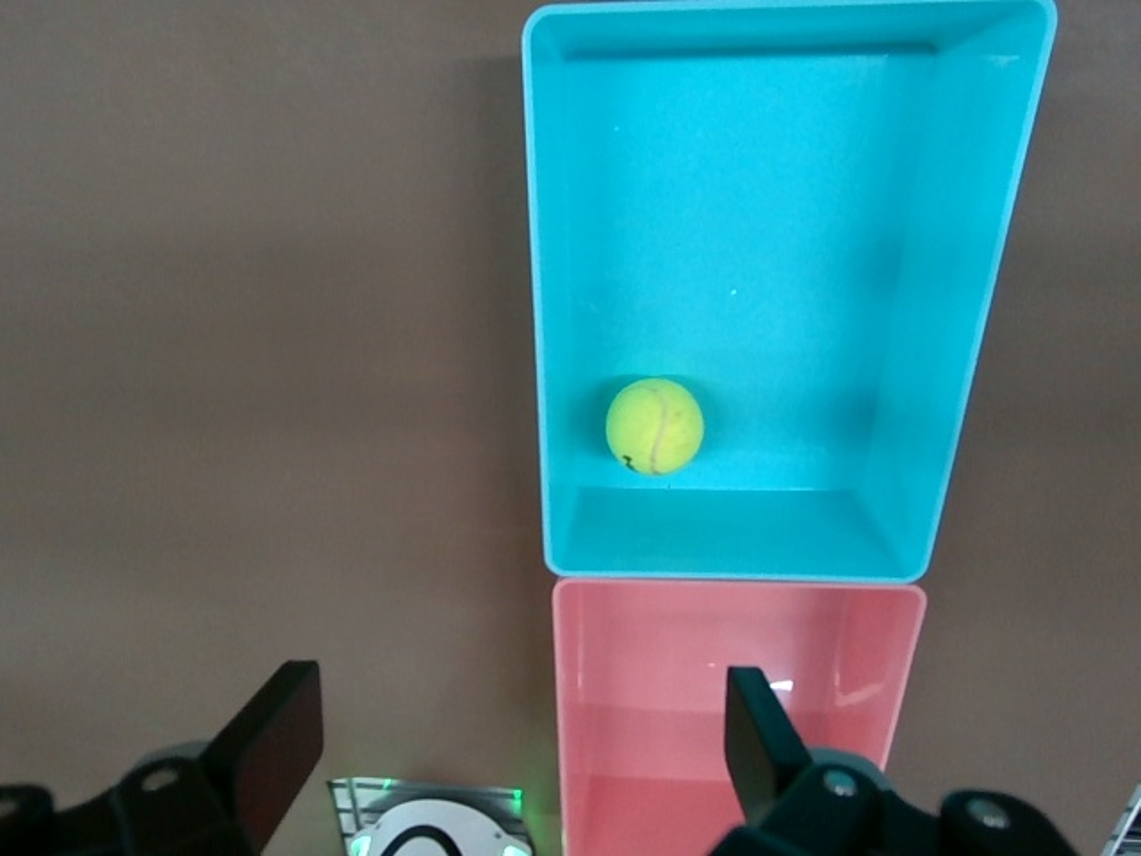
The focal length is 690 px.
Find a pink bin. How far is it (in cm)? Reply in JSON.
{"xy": [646, 687], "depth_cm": 61.1}
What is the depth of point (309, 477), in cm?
54.1
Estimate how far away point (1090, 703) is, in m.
0.59
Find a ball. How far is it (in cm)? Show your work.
Position in the image: (655, 425)
Edge pixels: (605, 427), (703, 427)
Size in pixels = 703 − 605 = 98 px
Actual size ≈ 6.5 cm
Depth = focal length × actual size ÷ size in pixels = 690 × 6.5 ÷ 98 = 45.8 cm
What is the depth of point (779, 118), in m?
0.42
